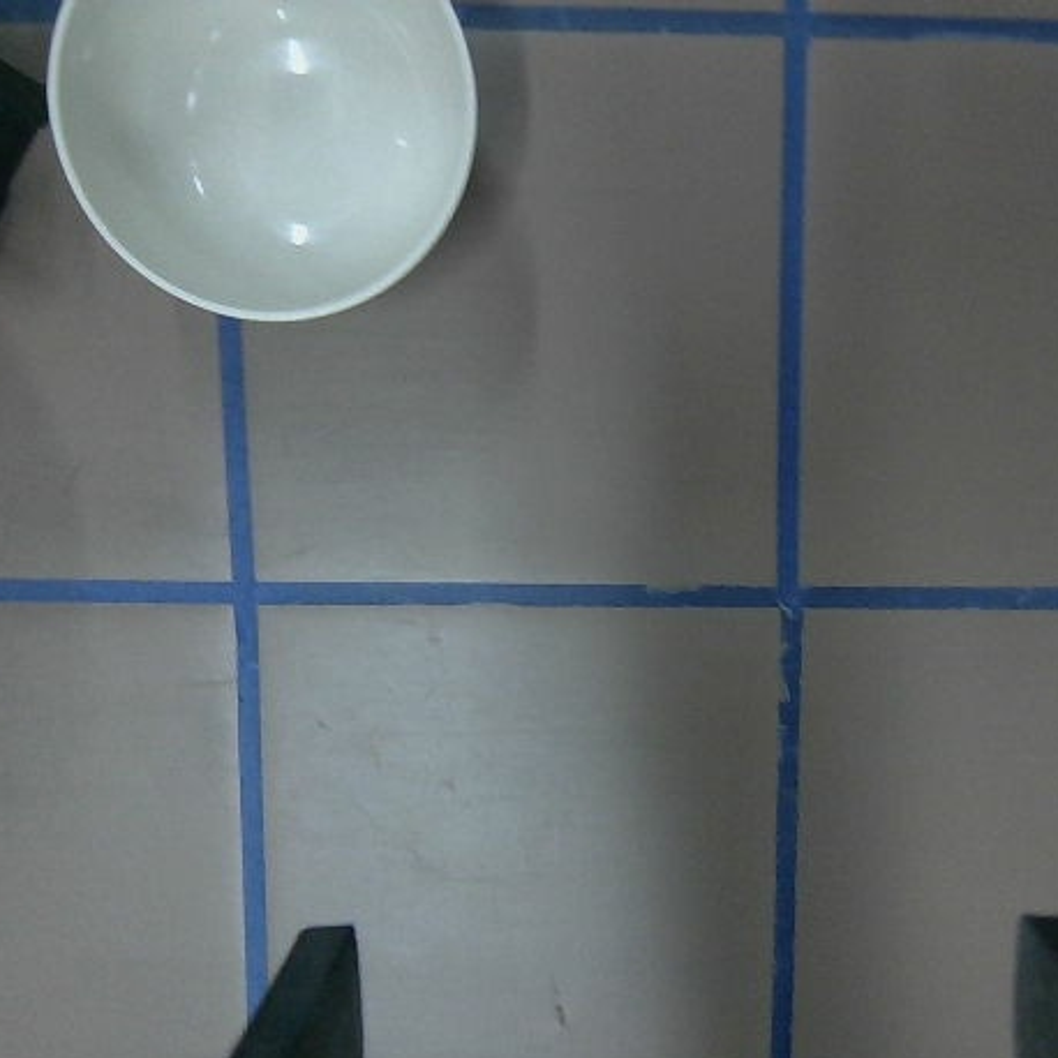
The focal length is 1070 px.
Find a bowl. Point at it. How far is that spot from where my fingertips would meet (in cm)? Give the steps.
Where the fingertips would meet: at (680, 942), depth ≈ 16.0 cm
Bowl: at (264, 151), depth ≈ 44.2 cm
Ahead = object depth − fingertip depth = 44.2 − 16.0 = 28.2 cm
Right of the fingertips ≈ -15.0 cm
Down from the fingertips ≈ -22.6 cm
Total distance = √(ahead² + right² + down²) = √(28.2² + (-15.0)² + (-22.6)²) = 39.1 cm
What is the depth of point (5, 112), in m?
0.427
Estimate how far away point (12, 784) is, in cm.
47.2
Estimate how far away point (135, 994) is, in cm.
48.5
